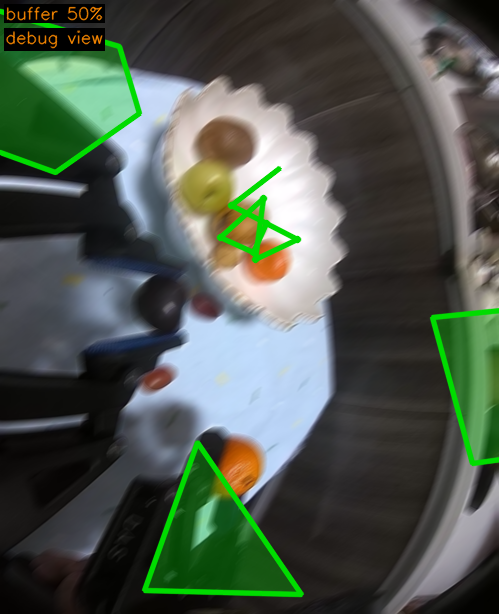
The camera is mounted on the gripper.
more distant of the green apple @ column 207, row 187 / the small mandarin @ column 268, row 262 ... small mandarin
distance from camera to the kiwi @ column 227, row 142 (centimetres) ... 18.8
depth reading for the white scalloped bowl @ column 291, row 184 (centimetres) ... 30.9
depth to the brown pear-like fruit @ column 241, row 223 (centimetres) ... 19.2
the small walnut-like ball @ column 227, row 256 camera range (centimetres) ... 21.1
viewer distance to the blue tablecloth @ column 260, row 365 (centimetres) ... 27.7
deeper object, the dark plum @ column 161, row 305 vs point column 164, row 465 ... point column 164, row 465
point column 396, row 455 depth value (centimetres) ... 28.2
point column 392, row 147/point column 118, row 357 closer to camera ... point column 118, row 357
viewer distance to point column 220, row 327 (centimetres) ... 23.8
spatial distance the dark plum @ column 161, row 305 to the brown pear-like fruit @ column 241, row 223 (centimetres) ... 11.7
